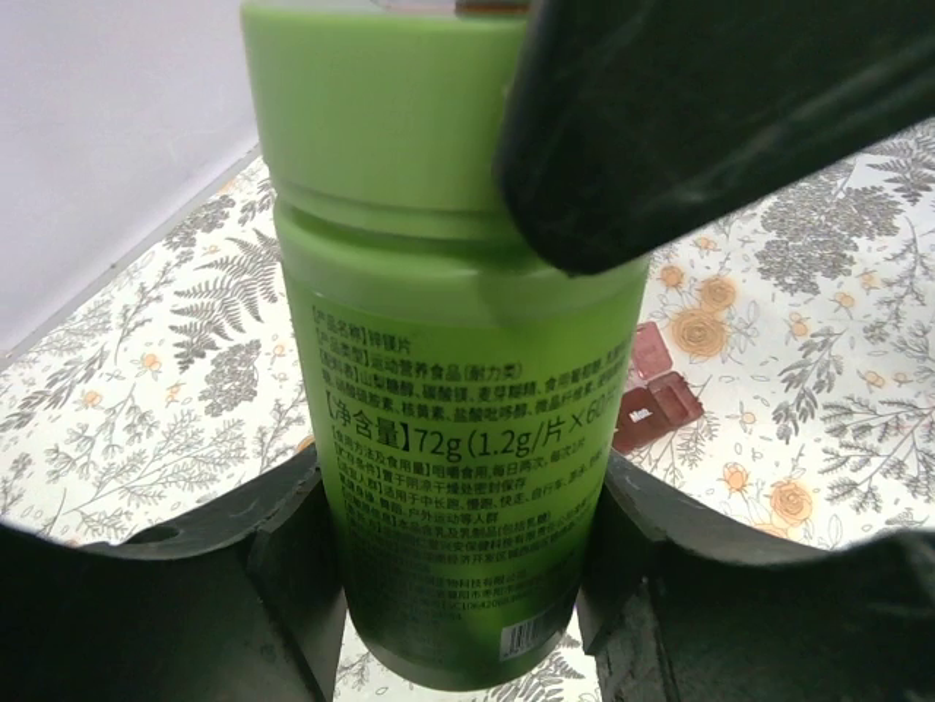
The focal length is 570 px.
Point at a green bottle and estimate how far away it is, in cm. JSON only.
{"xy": [465, 366], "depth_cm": 6.5}
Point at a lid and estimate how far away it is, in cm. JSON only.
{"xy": [382, 94], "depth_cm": 4.9}
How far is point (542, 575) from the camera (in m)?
0.093
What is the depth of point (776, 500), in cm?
39.7
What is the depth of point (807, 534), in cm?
38.5
